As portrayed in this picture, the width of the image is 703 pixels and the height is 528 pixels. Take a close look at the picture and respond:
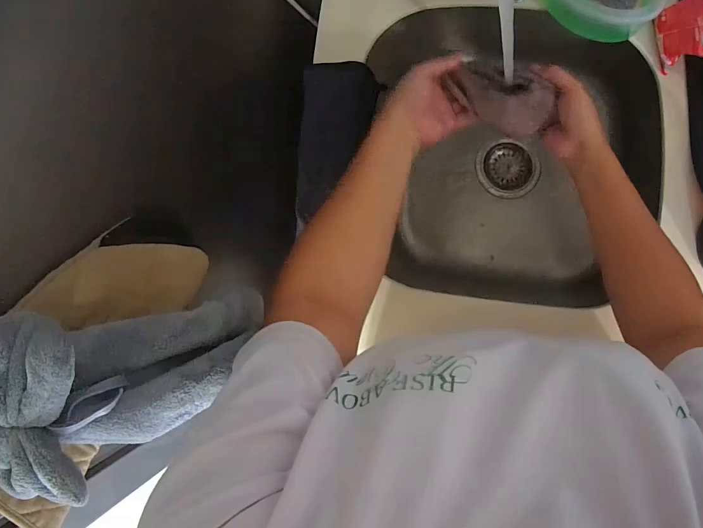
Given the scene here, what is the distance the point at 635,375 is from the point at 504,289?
35.8cm

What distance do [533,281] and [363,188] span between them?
31.2cm

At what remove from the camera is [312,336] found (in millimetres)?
276

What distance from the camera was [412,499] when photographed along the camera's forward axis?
0.148 metres

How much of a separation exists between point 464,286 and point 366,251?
0.264 meters

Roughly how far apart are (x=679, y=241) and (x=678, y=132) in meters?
0.132

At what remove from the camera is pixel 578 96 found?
0.335m

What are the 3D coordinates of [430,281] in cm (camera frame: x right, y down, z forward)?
(11.7, 2.5, 57.2)

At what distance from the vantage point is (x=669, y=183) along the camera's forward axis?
0.335 meters

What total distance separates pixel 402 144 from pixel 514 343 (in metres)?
0.238

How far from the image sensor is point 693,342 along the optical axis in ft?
0.782

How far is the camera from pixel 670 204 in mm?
337

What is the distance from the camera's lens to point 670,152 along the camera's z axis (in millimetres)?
330

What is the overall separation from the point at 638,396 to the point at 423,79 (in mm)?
360

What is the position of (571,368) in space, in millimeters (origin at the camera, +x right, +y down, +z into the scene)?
(124, 57, 191)

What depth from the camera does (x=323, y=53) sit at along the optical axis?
479 mm

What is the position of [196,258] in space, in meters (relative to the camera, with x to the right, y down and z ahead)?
(-0.133, -0.007, 0.319)

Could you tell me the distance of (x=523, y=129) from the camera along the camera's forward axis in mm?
402
